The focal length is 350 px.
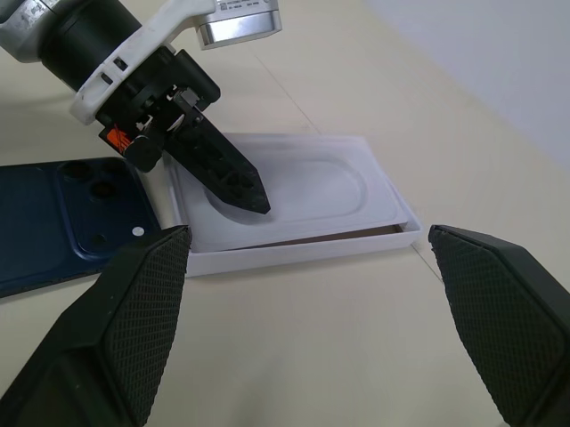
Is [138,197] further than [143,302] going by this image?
Yes

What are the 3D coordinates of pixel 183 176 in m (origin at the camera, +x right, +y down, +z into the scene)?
(-0.062, -0.023, 0.224)

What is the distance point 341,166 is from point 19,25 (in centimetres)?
21.7

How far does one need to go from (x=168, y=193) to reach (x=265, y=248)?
69 millimetres

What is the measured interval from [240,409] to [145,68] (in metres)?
0.158

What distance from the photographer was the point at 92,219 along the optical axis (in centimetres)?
19.0

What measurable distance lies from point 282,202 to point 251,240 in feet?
0.136

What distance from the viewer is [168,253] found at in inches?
3.18

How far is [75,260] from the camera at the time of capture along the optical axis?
0.571ft

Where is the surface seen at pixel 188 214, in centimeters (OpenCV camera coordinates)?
(-5.4, 0.1, 20.6)

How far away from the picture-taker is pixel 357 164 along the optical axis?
298 millimetres

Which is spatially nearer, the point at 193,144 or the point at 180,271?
the point at 180,271

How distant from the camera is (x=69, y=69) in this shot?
16.5 cm

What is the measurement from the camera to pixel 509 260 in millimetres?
70

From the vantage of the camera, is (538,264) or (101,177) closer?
(538,264)

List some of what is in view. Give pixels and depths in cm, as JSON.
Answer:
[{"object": "white box", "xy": [294, 200], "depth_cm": 24.1}]

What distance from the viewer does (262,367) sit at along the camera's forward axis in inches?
6.40

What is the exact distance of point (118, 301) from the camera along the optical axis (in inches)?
2.45
